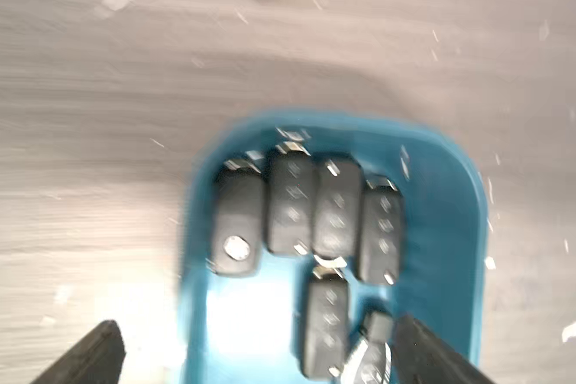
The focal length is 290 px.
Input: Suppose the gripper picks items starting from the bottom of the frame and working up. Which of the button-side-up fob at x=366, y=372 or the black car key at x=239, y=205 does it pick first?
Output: The button-side-up fob.
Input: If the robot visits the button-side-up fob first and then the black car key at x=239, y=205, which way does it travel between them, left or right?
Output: Left.
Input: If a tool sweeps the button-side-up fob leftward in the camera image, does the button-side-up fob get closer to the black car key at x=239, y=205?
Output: Yes.
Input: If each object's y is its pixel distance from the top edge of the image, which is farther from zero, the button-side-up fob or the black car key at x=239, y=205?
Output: The button-side-up fob.
